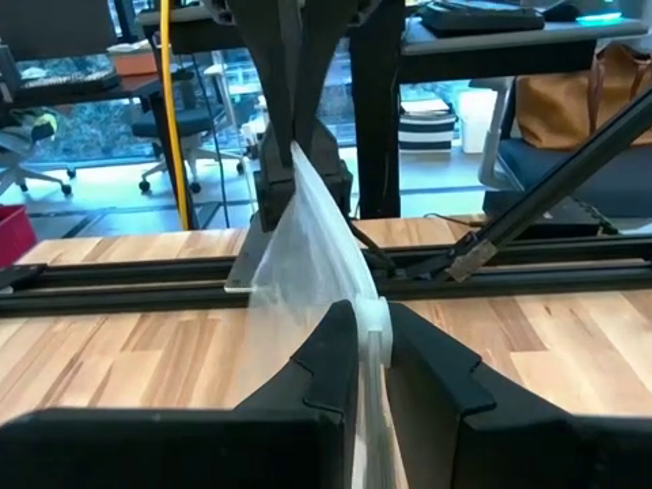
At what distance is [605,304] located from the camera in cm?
41.9

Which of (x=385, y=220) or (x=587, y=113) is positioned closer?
(x=385, y=220)

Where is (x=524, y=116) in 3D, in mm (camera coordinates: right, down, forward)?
(611, -394, 1359)

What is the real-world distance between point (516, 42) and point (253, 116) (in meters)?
2.547

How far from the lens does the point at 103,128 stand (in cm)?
317.0

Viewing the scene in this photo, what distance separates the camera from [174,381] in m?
0.374

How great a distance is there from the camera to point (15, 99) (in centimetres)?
160.5

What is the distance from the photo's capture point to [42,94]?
1.595 m

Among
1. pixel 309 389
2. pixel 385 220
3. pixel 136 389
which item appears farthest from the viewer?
pixel 385 220

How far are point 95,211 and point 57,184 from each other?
0.706 metres

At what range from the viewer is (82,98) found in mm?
1582

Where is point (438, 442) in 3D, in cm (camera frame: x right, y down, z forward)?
(1.7, 2.9, 6.5)

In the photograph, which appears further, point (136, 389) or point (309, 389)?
point (136, 389)

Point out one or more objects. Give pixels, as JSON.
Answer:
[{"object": "clear plastic bag", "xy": [370, 315]}]

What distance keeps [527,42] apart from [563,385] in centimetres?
54.4

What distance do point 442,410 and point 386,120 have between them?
2.433 feet

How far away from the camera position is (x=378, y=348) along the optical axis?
0.292ft

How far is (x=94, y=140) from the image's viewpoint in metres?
3.213
